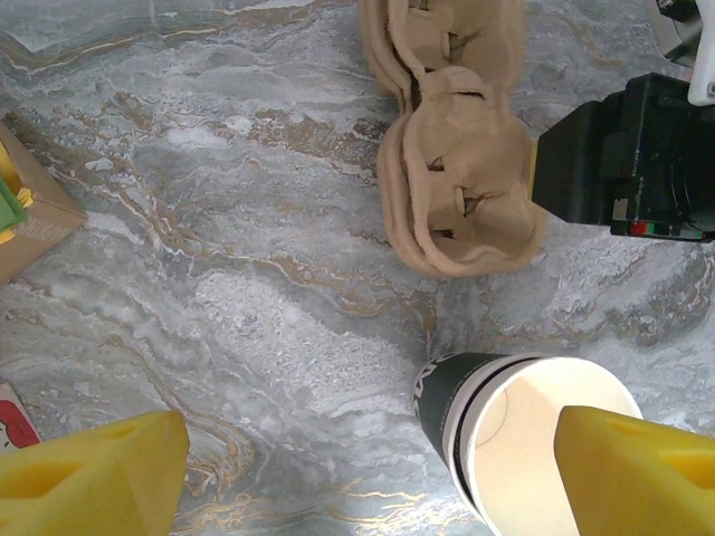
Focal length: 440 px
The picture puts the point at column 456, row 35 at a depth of 12.4 in.
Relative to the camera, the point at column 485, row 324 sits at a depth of 12.7 in.
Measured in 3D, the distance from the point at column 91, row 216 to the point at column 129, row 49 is 4.5 in.
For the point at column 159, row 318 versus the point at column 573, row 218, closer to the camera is the point at column 573, row 218.
